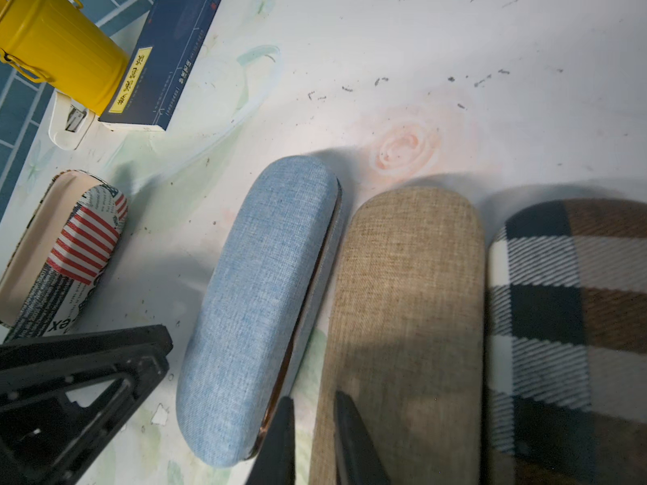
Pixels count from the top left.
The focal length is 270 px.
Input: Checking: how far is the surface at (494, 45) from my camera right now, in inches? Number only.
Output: 6.7
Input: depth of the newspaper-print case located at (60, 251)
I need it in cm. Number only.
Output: 20.9
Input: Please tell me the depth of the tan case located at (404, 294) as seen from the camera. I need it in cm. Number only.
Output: 11.0
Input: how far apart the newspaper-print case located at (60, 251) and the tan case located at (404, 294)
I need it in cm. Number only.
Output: 26.4
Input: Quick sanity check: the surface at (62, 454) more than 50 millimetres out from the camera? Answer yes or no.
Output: yes
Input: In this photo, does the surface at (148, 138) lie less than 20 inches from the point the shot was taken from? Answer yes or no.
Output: yes
